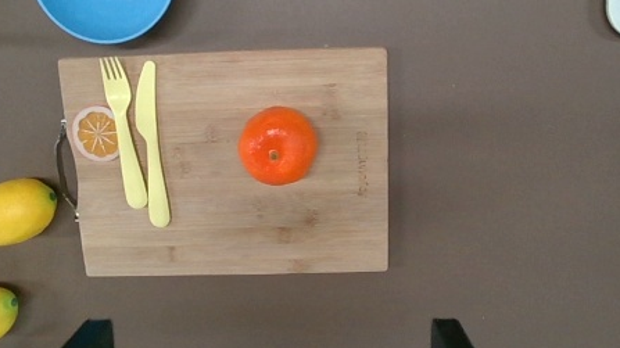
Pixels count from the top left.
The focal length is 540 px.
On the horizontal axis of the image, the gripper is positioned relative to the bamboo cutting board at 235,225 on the right.
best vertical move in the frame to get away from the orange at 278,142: down
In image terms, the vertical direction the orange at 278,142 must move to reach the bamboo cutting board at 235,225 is down.
